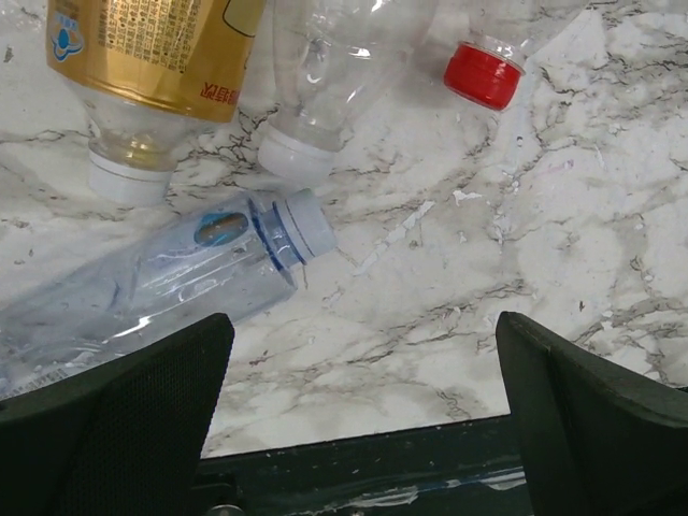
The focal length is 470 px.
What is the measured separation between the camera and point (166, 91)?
0.161 meters

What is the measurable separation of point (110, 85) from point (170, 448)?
0.116m

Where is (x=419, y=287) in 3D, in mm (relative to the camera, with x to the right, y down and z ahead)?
(47, 18, 285)

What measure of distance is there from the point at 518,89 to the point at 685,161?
0.431ft

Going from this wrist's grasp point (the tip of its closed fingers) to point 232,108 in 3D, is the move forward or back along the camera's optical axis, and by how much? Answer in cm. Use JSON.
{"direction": "forward", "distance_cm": 3.7}

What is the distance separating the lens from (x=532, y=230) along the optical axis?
0.280 meters

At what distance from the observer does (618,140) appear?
26.3cm

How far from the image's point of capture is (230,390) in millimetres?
295

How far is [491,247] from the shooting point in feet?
0.922

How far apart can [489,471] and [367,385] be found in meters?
0.150

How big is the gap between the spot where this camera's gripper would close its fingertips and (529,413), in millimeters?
57

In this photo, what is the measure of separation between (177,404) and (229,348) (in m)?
0.039

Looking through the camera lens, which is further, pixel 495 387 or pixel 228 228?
pixel 495 387

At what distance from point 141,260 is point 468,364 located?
0.215 meters

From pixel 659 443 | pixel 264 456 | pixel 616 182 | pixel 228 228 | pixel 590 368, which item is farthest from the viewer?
pixel 264 456

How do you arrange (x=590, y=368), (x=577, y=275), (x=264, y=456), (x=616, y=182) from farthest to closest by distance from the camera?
(x=264, y=456), (x=577, y=275), (x=616, y=182), (x=590, y=368)

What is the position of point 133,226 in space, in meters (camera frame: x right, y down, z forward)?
(-0.105, -0.016, 0.243)

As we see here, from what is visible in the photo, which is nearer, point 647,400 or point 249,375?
point 647,400

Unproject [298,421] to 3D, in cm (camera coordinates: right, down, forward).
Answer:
(-3.0, 11.0, 31.5)

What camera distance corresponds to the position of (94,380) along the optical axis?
9.4cm

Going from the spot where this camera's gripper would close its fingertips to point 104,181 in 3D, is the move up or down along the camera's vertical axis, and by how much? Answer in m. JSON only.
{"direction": "up", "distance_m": 0.050}

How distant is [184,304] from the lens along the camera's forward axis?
10.11 inches

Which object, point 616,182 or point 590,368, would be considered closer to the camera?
point 590,368

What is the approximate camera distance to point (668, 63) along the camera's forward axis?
248mm

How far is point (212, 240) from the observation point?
23.6 cm

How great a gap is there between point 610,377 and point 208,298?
0.629 ft

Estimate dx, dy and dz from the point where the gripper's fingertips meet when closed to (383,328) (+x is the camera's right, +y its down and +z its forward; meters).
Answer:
(0.019, 0.024, 0.144)
